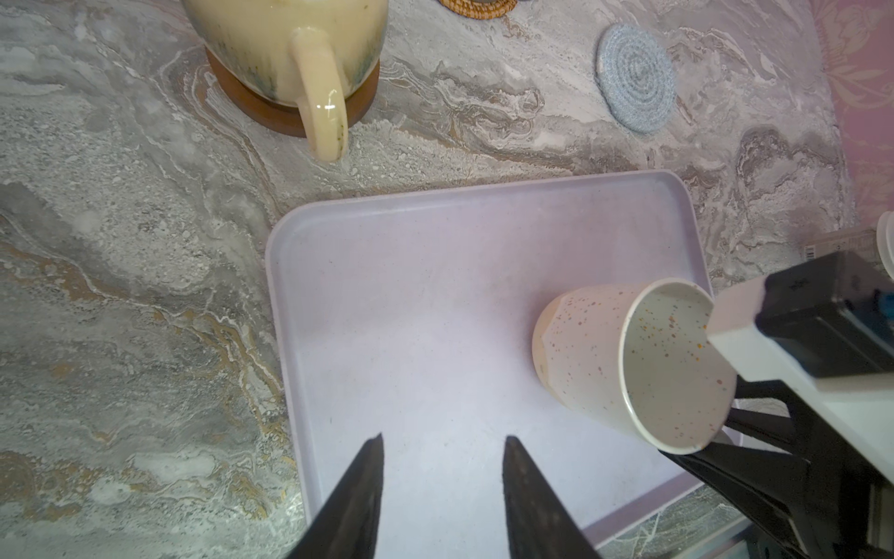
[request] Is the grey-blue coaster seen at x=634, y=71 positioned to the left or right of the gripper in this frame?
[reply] Looks like right.
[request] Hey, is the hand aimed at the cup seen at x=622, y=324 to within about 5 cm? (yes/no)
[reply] No
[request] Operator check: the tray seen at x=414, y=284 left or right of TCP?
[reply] Left, no doubt.
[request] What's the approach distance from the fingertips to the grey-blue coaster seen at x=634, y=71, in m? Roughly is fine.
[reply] 0.31 m or so.
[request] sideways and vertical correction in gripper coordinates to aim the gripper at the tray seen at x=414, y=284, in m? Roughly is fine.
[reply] It's 0.02 m to the left and 0.02 m down in the gripper's frame.
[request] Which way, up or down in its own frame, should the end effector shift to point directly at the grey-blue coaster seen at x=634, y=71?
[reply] Move up.
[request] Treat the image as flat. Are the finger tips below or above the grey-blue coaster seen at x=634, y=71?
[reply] The finger tips appear below the grey-blue coaster seen at x=634, y=71 in the image.
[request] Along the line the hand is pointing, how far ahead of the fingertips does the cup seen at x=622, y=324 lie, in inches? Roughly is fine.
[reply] Approximately 3 in.
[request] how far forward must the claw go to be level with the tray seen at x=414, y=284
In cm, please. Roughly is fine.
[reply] Still 14 cm.
